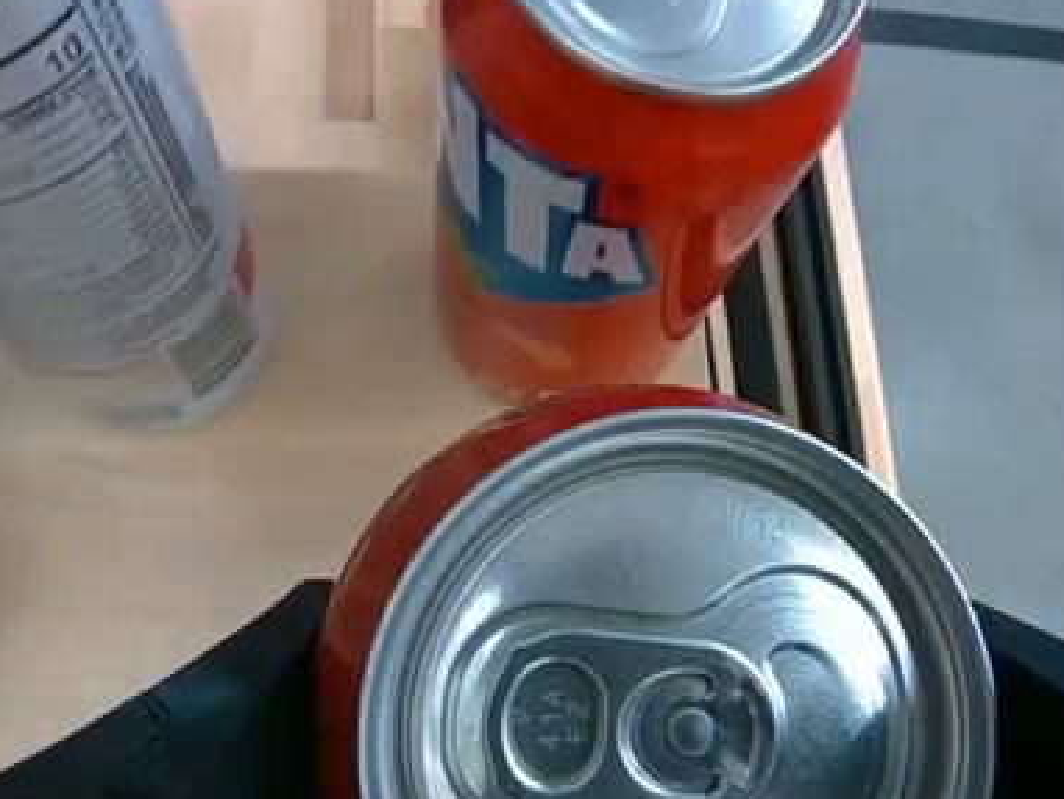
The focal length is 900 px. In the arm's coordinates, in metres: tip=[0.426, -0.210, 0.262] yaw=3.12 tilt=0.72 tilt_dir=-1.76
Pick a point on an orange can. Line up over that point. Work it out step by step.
Orange can: pixel (625, 179)
Where the gripper would land: (651, 628)
Gap right in the picture ~ -0.002 m
Gap up in the picture ~ 0.064 m
Picture right, in the arm's axes = (cos(yaw), sin(yaw)) = (cos(3.12), sin(3.12)) = (-1.000, 0.022)
Picture up, in the arm's axes = (-sin(yaw), cos(yaw)) = (-0.022, -1.000)
Move = gap right * picture right + gap up * picture up = -0.002 * (-1.000, 0.022) + 0.064 * (-0.022, -1.000) = (0.001, -0.064) m
Goal = tip + move = (0.426, -0.210) + (0.001, -0.064) = (0.427, -0.274) m
Distance to move = sqrt(0.001**2 + (-0.064)**2) = 0.064 m
Lined up before moving (within 0.02 m)? 0.064 >= 0.02, so no
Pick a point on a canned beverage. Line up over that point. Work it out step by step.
Canned beverage: pixel (655, 736)
Where the gripper would land: (651, 628)
Gap right in the picture ~ -0.007 m
Gap up in the picture ~ -0.014 m
Picture right, in the arm's axes = (cos(yaw), sin(yaw)) = (cos(3.12), sin(3.12)) = (-1.000, 0.022)
Picture up, in the arm's axes = (-sin(yaw), cos(yaw)) = (-0.022, -1.000)
Move = gap right * picture right + gap up * picture up = -0.007 * (-1.000, 0.022) + (-0.014) * (-0.022, -1.000) = (0.007, 0.014) m
Goal = tip + move = (0.426, -0.210) + (0.007, 0.014) = (0.433, -0.196) m
Distance to move = sqrt(0.007**2 + 0.014**2) = 0.016 m
Lined up before moving (within 0.02 m)? 0.016 < 0.02, so yes
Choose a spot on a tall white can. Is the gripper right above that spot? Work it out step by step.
Tall white can: pixel (43, 179)
Where the gripper would land: (651, 628)
Gap right in the picture ~ -0.081 m
Gap up in the picture ~ 0.058 m
Picture right, in the arm's axes = (cos(yaw), sin(yaw)) = (cos(3.12), sin(3.12)) = (-1.000, 0.022)
Picture up, in the arm's axes = (-sin(yaw), cos(yaw)) = (-0.022, -1.000)
Move = gap right * picture right + gap up * picture up = -0.081 * (-1.000, 0.022) + 0.058 * (-0.022, -1.000) = (0.080, -0.060) m
Goal = tip + move = (0.426, -0.210) + (0.080, -0.060) = (0.506, -0.270) m
Distance to move = sqrt(0.080**2 + (-0.060)**2) = 0.100 m
Lined up (within 0.02 m)? 0.100 >= 0.02, so no
